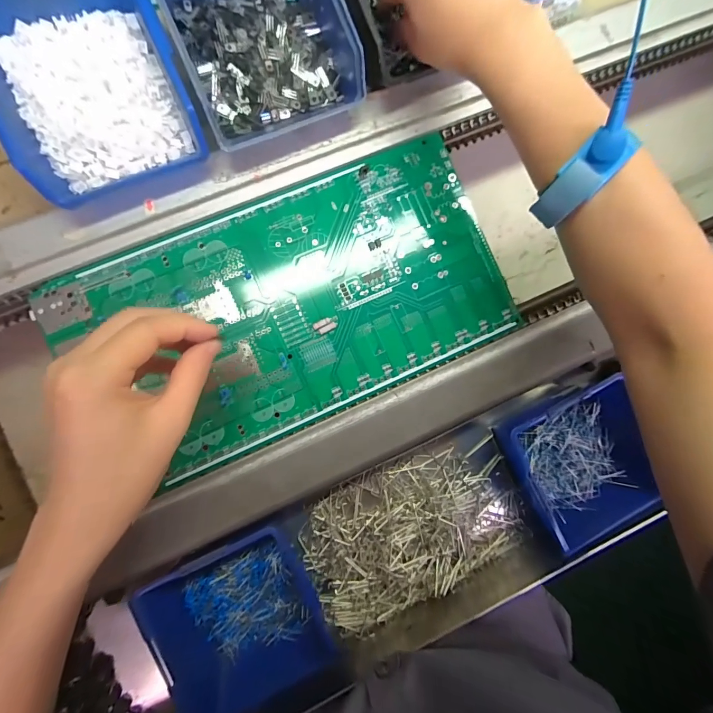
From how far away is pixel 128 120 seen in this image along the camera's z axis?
26.1 centimetres

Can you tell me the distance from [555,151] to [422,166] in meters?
0.124

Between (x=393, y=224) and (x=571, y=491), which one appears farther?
(x=571, y=491)

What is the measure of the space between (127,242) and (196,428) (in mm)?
159

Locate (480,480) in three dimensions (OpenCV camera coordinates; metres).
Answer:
(0.123, 0.123, 0.352)

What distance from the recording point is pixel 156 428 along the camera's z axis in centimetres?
18.4

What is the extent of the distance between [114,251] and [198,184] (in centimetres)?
8.7

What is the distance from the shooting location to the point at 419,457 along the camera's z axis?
34.7 cm

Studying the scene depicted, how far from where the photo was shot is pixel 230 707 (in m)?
0.289

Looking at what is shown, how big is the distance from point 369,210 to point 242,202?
10.7 cm

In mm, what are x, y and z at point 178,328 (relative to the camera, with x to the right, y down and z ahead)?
(-96, -15, 192)

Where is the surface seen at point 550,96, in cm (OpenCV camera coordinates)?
(11.4, -15.3, 20.9)

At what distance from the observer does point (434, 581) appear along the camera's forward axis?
32.9 centimetres

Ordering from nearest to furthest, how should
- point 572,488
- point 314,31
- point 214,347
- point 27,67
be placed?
point 214,347
point 27,67
point 314,31
point 572,488

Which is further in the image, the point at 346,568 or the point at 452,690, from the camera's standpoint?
the point at 346,568

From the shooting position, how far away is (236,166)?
286 mm

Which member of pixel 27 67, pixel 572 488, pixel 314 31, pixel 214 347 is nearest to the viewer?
pixel 214 347

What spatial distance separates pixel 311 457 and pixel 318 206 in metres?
0.209

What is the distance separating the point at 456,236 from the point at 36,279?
0.342 metres

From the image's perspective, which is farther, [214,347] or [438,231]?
[438,231]

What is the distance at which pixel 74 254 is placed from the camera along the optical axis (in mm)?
278

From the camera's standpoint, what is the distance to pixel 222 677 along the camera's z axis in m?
0.303

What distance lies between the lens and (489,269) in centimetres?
31.3
